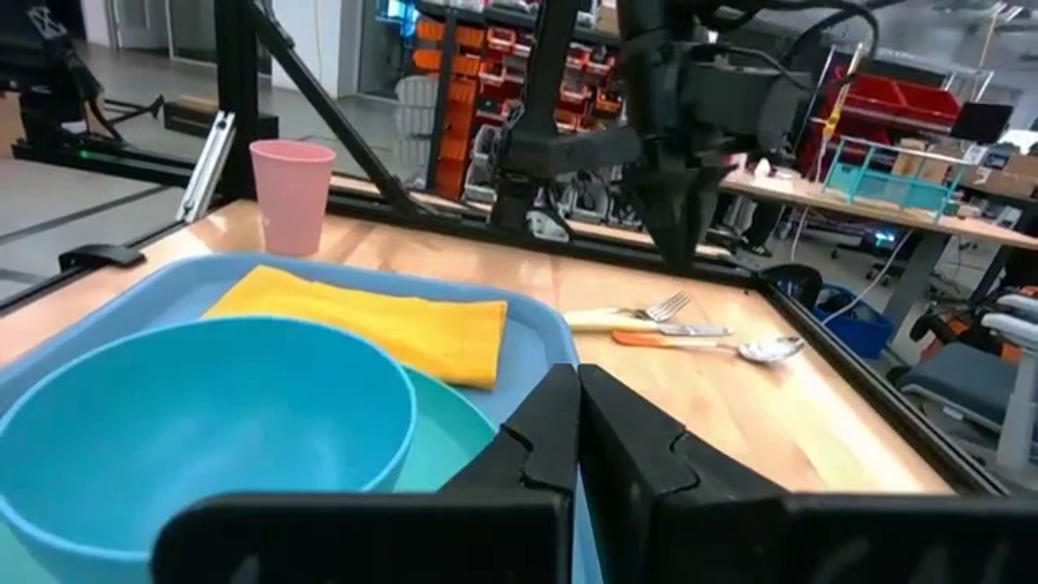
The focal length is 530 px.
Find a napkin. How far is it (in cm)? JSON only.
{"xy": [441, 338], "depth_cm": 44.1}
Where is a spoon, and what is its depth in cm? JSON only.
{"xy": [772, 349], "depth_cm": 54.8}
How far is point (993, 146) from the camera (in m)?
3.37
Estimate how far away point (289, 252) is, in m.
0.57
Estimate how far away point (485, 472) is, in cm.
6.3
